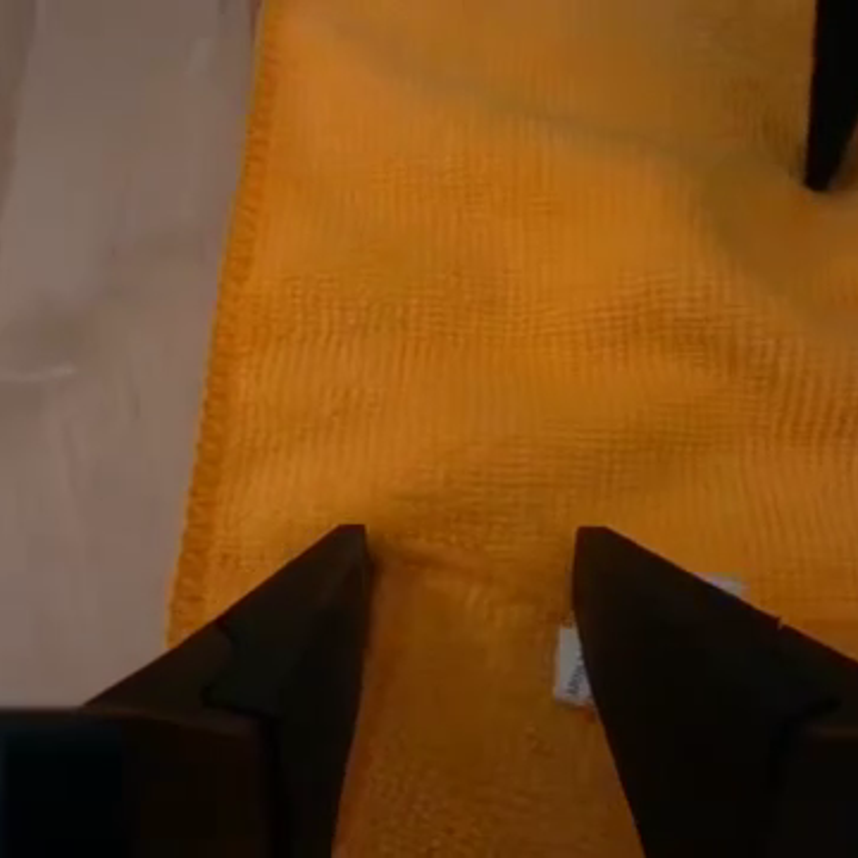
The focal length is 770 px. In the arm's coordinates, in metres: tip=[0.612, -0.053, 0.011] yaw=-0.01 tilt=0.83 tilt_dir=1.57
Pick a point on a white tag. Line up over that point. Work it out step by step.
White tag: at (563, 670)
Where the gripper would land: (484, 571)
Gap right in the picture ≈ 0.010 m
Gap up in the picture ≈ -0.014 m
Picture right, in the arm's axes = (cos(yaw), sin(yaw)) = (cos(-0.01), sin(-0.01)) = (1.000, -0.010)
Picture up, in the arm's axes = (-sin(yaw), cos(yaw)) = (0.010, 1.000)
Move = gap right × picture right + gap up × picture up = 0.010 × (1.000, -0.010) + (-0.014) × (0.010, 1.000) = (0.010, -0.014) m
New position = tip + move = (0.612, -0.053) + (0.010, -0.014) = (0.622, -0.067) m
Distance to move = √(0.010² + (-0.014)²) = 0.017 m
Lined up to begin with (within 0.02 m)? 0.017 < 0.02, so yes
